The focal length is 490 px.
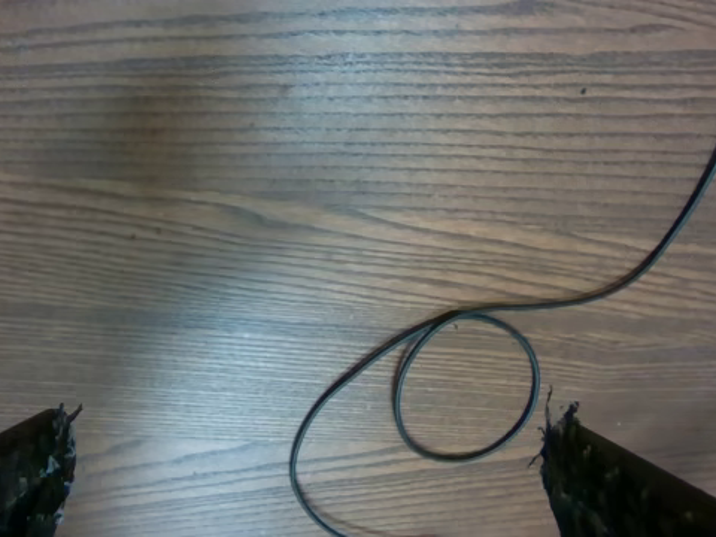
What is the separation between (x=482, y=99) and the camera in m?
0.269

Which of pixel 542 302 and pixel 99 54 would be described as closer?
pixel 99 54

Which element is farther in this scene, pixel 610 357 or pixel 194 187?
pixel 610 357

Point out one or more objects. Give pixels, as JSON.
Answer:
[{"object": "looped cable", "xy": [651, 260]}]

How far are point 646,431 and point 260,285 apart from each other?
1.042 feet

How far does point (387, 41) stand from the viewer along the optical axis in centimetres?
24.8

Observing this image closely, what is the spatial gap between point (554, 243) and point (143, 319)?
0.252 meters

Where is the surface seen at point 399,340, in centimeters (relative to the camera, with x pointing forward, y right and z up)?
(31.0, 2.5, -4.6)

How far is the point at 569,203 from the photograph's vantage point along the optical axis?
0.993 feet

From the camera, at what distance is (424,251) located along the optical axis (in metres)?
0.294

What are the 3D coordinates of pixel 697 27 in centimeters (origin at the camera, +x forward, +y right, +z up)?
(28.1, 18.5, 13.2)

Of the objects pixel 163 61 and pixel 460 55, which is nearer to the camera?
pixel 163 61

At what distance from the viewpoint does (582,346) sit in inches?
13.57

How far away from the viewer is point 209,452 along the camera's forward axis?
31.3 centimetres

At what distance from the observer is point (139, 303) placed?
0.879 feet

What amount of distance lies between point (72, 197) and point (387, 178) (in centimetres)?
16.9

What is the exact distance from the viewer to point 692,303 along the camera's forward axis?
0.350m

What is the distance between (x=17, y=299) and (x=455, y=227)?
0.253 metres
